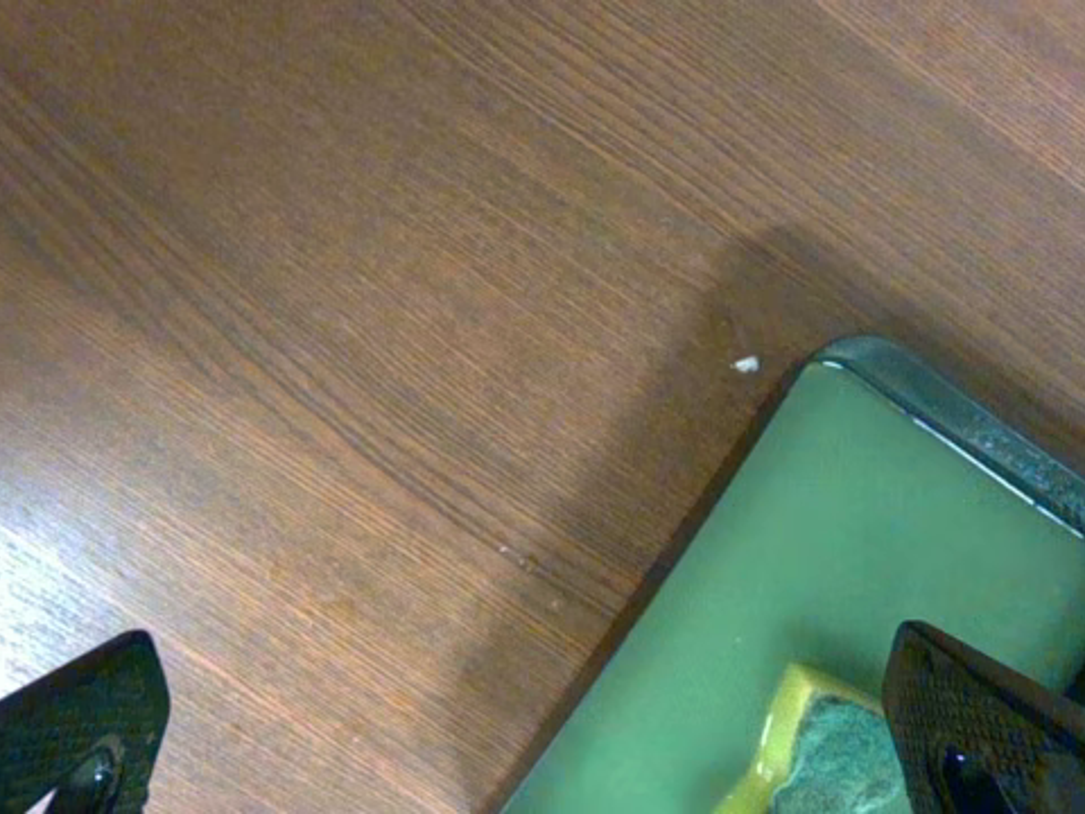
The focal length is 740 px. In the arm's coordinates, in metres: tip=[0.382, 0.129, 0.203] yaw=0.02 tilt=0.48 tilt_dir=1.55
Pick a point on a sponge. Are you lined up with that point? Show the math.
Sponge: pixel (823, 767)
Where the gripper would land: (517, 502)
Gap right in the image ≈ 0.119 m
Gap up in the image ≈ -0.099 m
Image right, in the arm's axes = (cos(yaw), sin(yaw)) = (cos(0.02), sin(0.02)) = (1.000, 0.020)
Image up, in the arm's axes = (-sin(yaw), cos(yaw)) = (-0.020, 1.000)
Move = gap right · image right + gap up · image up = 0.119 · (1.000, 0.020) + (-0.099) · (-0.020, 1.000) = (0.121, -0.097) m
New position = tip + move = (0.382, 0.129) + (0.121, -0.097) = (0.503, 0.032) m
Length of the move = √(0.121² + (-0.097)²) = 0.155 m
Lined up (within 0.02 m)? 0.155 ≥ 0.02, so no
